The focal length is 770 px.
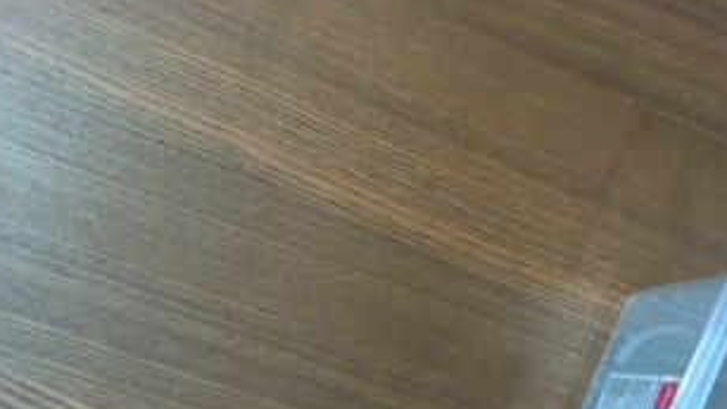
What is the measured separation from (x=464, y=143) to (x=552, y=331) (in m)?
0.093

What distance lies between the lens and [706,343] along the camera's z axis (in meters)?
0.259

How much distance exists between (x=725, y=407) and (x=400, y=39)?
22.3 centimetres

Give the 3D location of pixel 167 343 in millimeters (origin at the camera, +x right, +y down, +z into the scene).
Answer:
(-84, 59, 320)

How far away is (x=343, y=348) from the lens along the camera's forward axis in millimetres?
332

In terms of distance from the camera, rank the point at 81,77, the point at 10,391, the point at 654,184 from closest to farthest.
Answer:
the point at 10,391
the point at 81,77
the point at 654,184

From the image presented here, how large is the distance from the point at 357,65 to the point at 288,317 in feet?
0.378

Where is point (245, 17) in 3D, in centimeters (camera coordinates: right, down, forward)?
(-5.2, -8.1, 34.7)

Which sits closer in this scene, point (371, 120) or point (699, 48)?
point (371, 120)

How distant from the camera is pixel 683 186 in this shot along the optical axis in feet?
1.202

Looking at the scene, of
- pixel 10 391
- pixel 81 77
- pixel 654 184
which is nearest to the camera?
pixel 10 391

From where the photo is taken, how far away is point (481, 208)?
1.149 ft

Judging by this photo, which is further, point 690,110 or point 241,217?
point 690,110

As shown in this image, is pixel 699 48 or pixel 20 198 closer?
pixel 20 198

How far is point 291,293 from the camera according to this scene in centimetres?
33.2

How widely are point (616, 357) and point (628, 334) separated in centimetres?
1.1

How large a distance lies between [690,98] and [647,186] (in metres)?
0.047

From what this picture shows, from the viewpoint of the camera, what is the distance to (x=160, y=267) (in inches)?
12.78

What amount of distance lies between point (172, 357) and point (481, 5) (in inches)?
8.21

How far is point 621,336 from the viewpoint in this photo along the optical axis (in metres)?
0.338

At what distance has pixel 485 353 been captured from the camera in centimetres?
34.1

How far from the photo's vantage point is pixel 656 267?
0.359 metres

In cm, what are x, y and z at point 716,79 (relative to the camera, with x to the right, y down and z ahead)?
(16.4, -5.7, 37.7)
